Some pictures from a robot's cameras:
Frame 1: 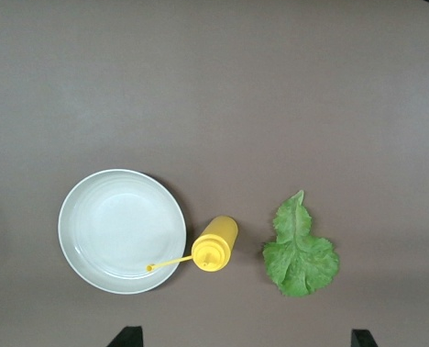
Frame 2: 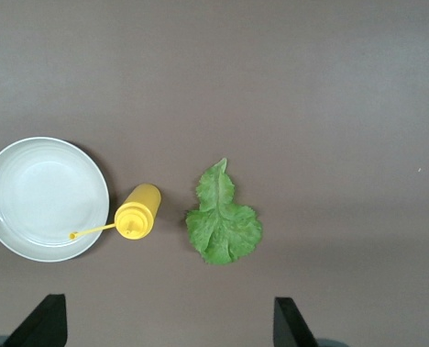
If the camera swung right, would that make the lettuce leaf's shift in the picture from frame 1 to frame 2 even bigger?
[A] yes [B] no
A

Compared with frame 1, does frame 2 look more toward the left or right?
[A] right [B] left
A

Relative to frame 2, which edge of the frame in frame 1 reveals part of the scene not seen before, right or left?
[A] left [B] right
A

